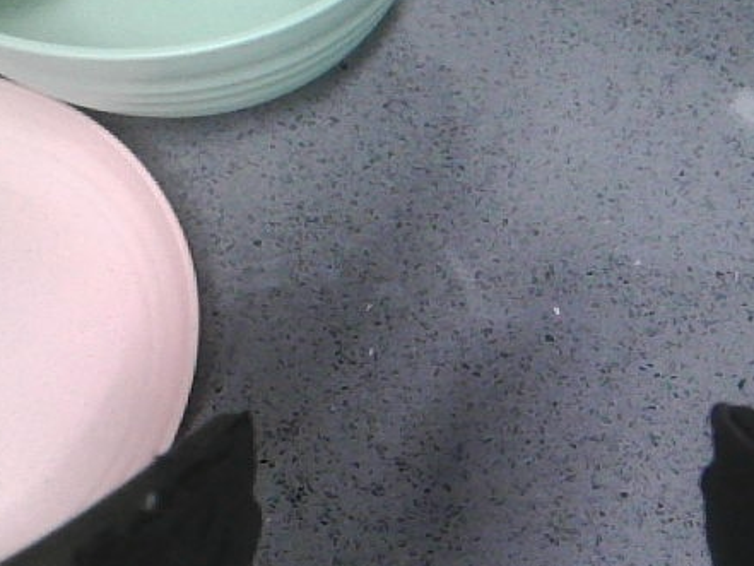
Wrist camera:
| lateral correction for the bowl @ (129,4) | Left. |
| EE-frame vertical error the bowl @ (129,4) | Up by 2 inches. |
| left or right the plate @ (67,308) | Left. |
